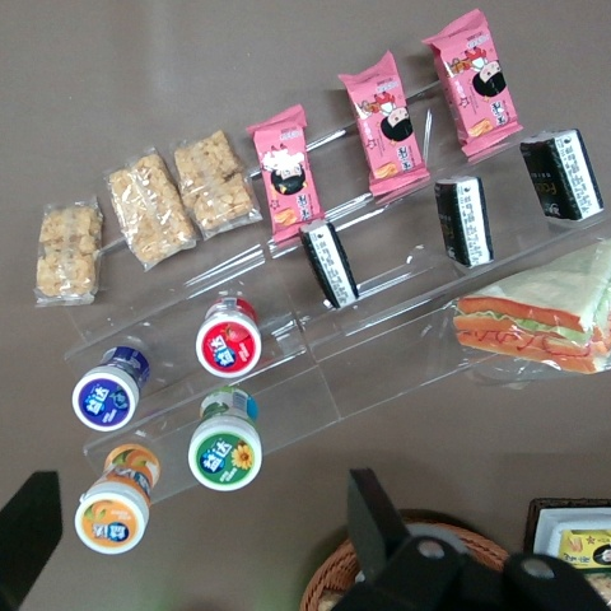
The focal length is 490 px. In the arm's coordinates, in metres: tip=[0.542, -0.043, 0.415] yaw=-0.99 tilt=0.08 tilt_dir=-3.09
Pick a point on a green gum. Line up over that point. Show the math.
Green gum: at (223, 452)
Where the gripper would land: (248, 279)
Gap right in the image ≈ -0.014 m
Gap up in the image ≈ -0.098 m
Image right, in the arm's axes = (cos(yaw), sin(yaw)) = (cos(-0.99), sin(-0.99)) = (0.549, -0.836)
Image up, in the arm's axes = (-sin(yaw), cos(yaw)) = (0.836, 0.549)
Move = gap right × image right + gap up × image up = -0.014 × (0.549, -0.836) + (-0.098) × (0.836, 0.549) = (-0.090, -0.042) m
New position = tip + move = (0.542, -0.043) + (-0.090, -0.042) = (0.452, -0.085) m
Distance to move = √((-0.090)² + (-0.042)²) = 0.099 m
Lined up before the move (within 0.02 m)? 0.099 ≥ 0.02, so no
